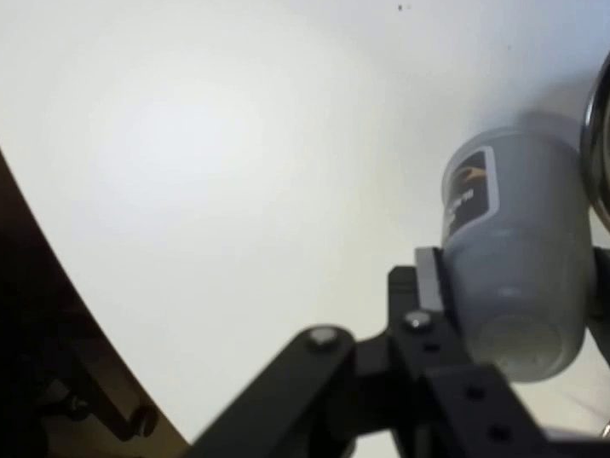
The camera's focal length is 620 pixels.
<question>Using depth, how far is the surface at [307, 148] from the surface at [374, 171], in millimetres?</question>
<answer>27 mm</answer>
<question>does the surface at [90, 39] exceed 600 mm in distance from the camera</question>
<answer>no</answer>
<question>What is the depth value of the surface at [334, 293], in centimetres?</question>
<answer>27 cm</answer>
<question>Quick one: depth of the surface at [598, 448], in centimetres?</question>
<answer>9 cm</answer>
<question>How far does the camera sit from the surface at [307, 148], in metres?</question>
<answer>0.24 m</answer>
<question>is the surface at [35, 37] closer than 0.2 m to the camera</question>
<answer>no</answer>
